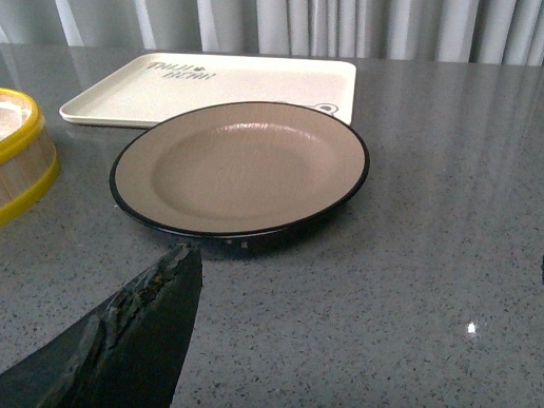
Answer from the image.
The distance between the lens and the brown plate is 41 cm.
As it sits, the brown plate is 5 cm tall.
